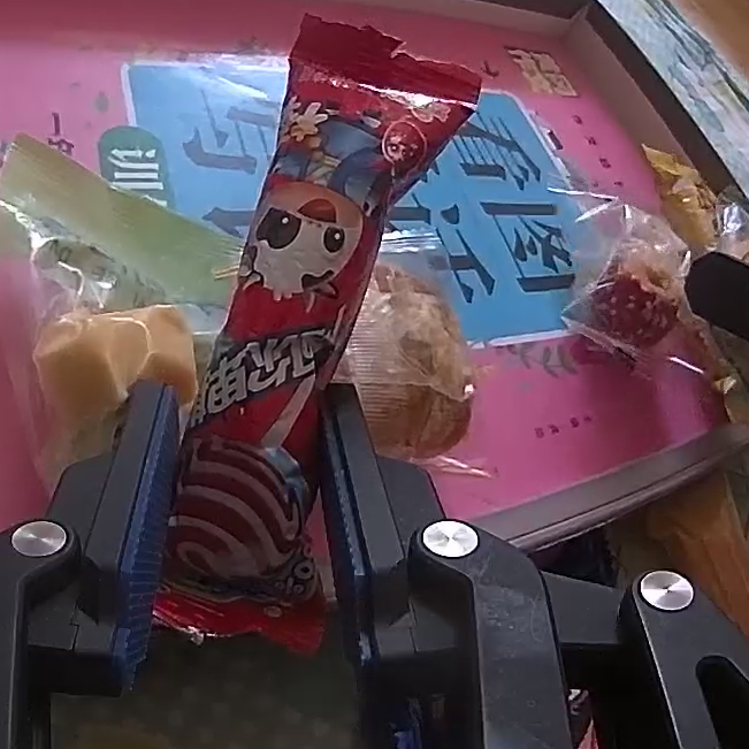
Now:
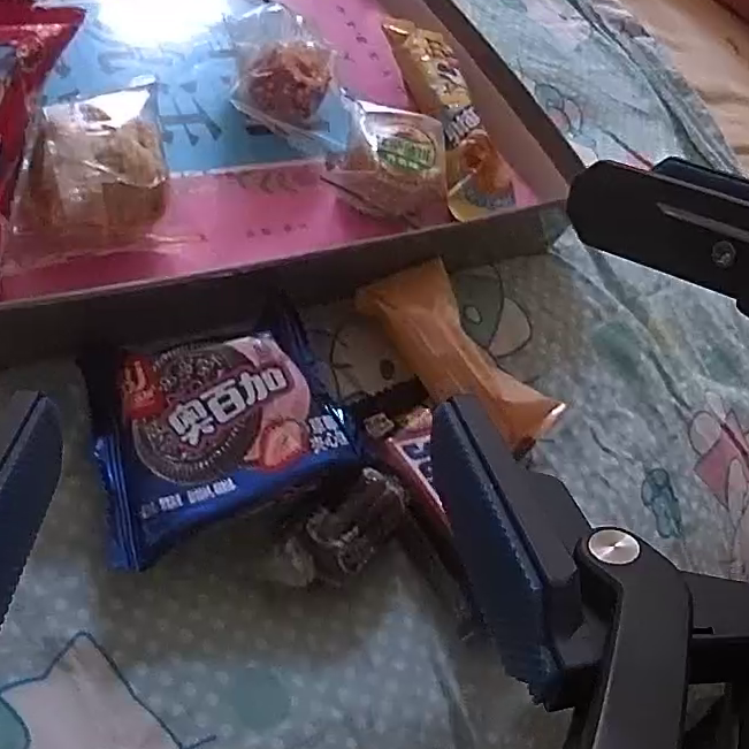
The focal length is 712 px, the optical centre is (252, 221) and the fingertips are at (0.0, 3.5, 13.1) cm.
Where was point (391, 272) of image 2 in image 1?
[684, 490]
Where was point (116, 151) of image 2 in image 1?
[420, 339]
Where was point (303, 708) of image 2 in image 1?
out of view
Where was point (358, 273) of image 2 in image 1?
[662, 496]
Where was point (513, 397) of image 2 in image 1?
out of view
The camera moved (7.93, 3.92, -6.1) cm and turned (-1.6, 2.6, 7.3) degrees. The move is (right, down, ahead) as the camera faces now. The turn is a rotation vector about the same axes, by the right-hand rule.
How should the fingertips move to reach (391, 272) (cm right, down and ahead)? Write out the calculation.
Match in image 1: (684, 490)
Lens distortion: too large to triangulate
Depth ≈ 23.9 cm
Right of the camera = (x − centre x) × depth / focal length = (391 − 252) × 23.9 / 712 = 4.7 cm
Down from the camera = (y − centre y) × depth / focal length = (272 − 221) × 23.9 / 712 = 1.7 cm
From the fingertips = (right, down, depth) − fingertips = (4.7, 1.7, 23.9) − (0.0, 3.5, 13.1) = (4.7, -1.8, 10.8) cm
Between the fingers? no
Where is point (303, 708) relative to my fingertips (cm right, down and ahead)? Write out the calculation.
Match in image 1: out of view, so can't triangulate
Depth ≈ 15.3 cm
Right of the camera ≈ 1.3 cm
Down from the camera ≈ 12.6 cm
From the fingertips = (right, down, depth) − fingertips = (1.3, 12.6, 15.3) − (0.0, 3.5, 13.1) = (1.3, 9.1, 2.2) cm
Between the fingers? no
